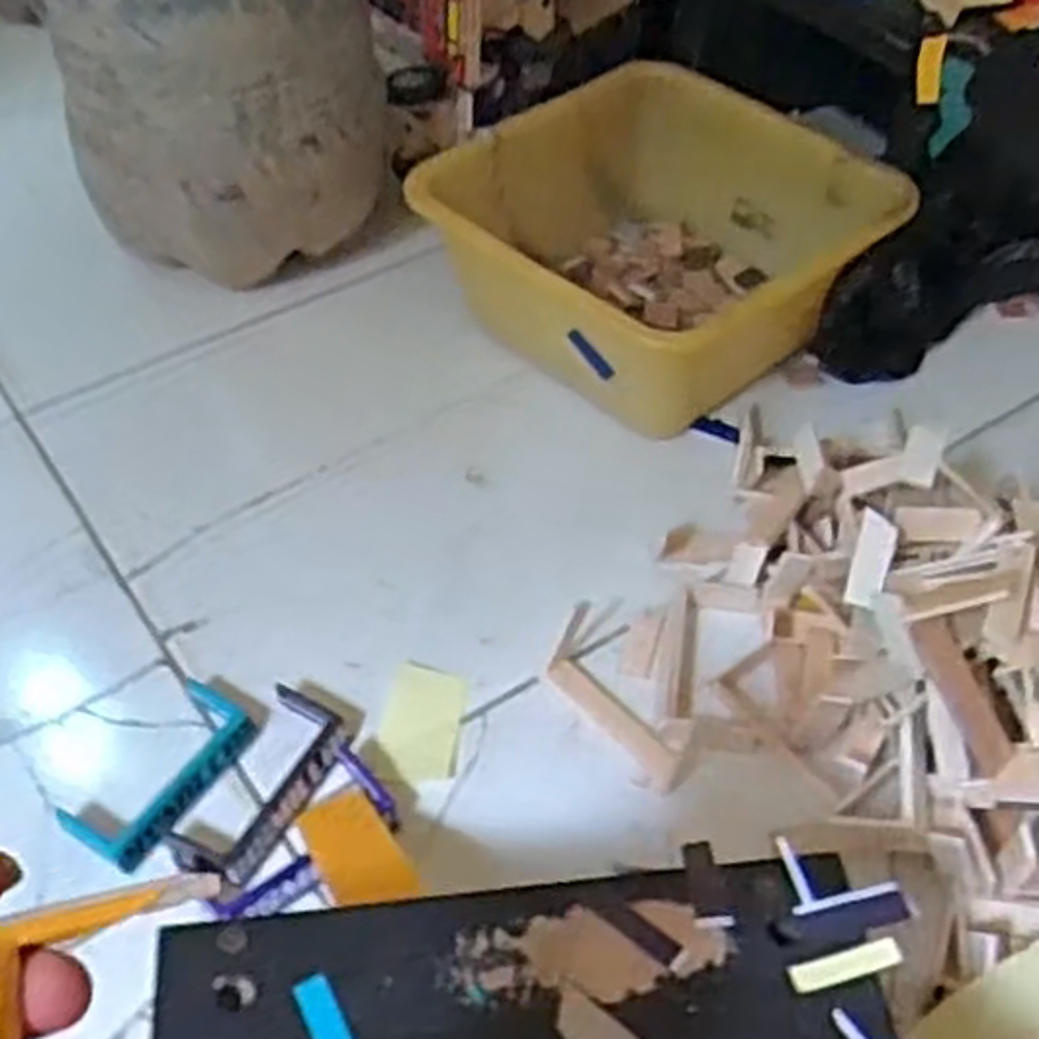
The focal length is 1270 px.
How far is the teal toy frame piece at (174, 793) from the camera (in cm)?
70.0
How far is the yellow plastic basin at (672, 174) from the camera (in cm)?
92.9
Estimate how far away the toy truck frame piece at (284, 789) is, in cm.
69.2
